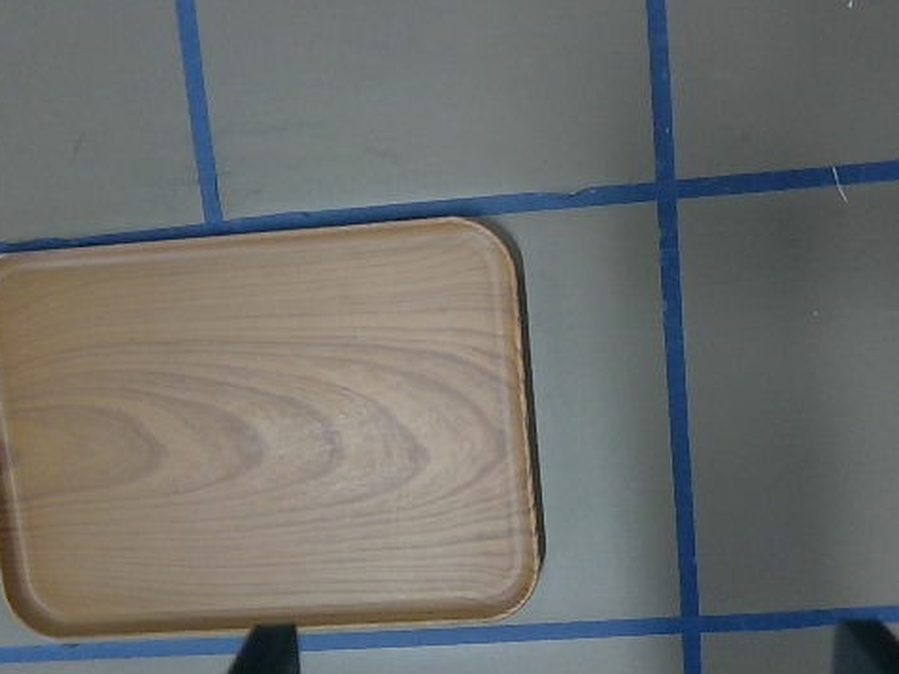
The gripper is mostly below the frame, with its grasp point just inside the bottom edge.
What direction, left or right, puts the gripper in line with the tray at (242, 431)?
left
How far does the tray lie from the point of view of this shot, in m? Roughly is fine.
0.49
